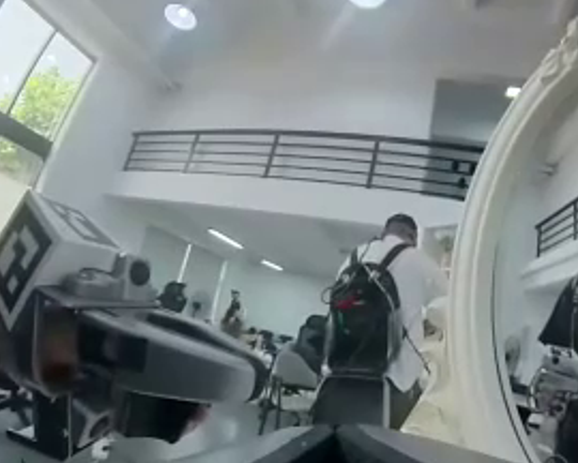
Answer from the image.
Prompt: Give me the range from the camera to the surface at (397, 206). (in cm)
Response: About 363.1 centimetres.

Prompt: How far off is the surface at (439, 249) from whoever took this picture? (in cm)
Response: Its depth is about 189.9 centimetres.

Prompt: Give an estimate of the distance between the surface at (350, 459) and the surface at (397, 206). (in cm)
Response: Roughly 376.9 centimetres in a straight line.

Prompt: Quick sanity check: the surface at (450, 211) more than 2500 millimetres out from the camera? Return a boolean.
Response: true

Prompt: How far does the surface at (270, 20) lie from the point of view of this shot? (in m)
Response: About 4.374 metres.

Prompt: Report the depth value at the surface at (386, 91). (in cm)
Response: Depth: 424.8 centimetres.

